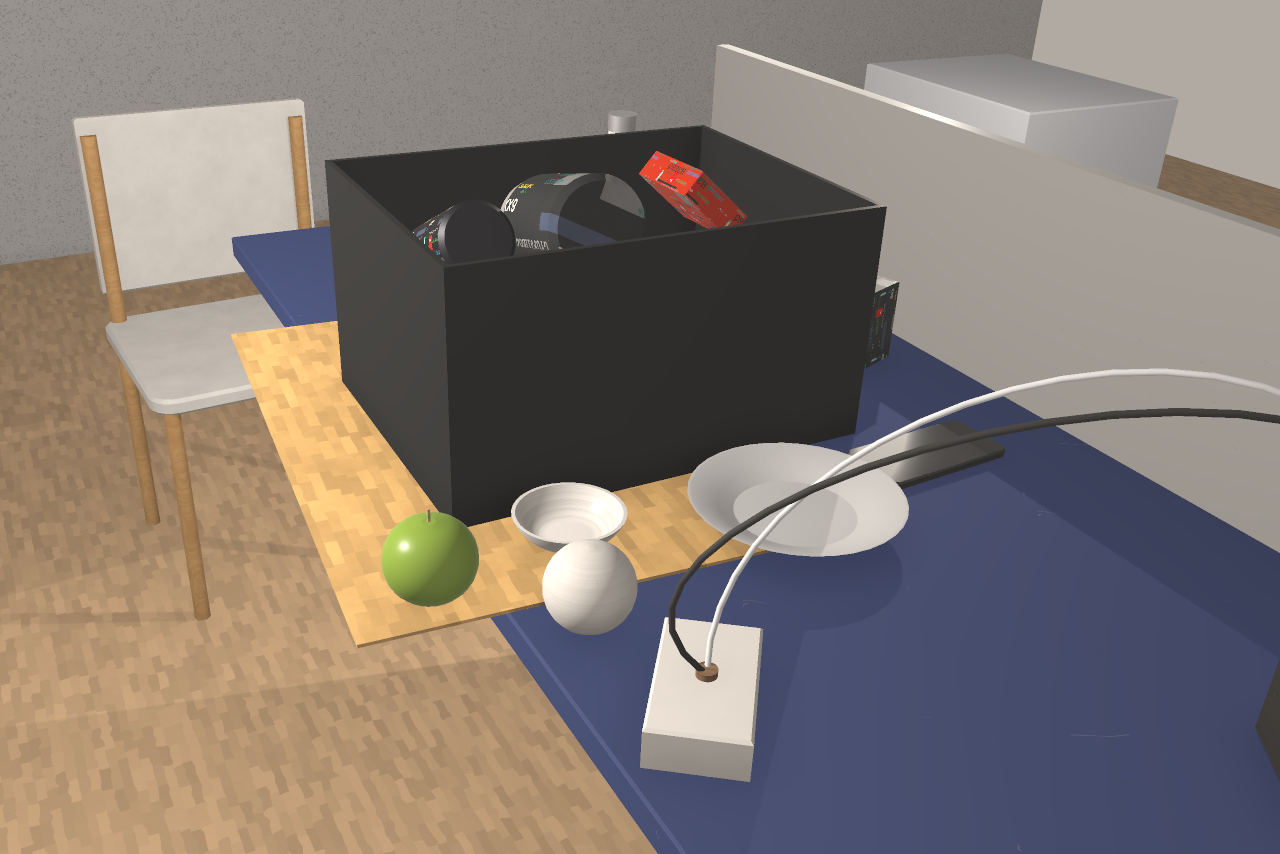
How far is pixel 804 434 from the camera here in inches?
43.41

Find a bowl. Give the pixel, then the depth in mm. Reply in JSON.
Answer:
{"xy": [568, 514], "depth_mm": 975}

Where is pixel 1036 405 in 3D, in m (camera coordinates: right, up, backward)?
(0.448, 0.024, -1.366)

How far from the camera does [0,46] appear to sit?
11.773ft

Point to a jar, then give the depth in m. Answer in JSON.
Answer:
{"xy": [573, 211], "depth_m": 0.966}

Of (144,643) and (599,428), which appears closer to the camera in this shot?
(599,428)

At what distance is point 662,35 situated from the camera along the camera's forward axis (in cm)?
481.7

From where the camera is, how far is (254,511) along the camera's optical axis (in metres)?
2.609

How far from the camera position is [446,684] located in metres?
2.132

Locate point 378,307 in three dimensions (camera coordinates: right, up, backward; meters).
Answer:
(-0.221, 0.101, -1.023)

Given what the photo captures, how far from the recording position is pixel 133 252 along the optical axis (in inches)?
90.72

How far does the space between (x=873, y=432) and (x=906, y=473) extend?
0.305 feet

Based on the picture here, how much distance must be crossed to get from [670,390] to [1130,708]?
0.422m

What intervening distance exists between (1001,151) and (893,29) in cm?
445.1

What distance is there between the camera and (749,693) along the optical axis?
0.753 m

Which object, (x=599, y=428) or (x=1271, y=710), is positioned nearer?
(x=1271, y=710)

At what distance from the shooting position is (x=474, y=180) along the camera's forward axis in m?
1.159

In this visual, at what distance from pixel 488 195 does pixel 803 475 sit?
1.355ft

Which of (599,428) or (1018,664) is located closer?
(1018,664)
